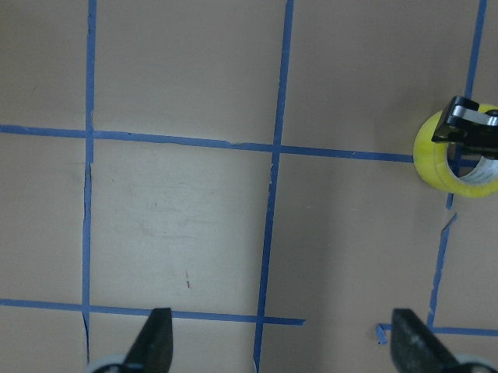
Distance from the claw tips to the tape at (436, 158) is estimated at 34.8 cm.
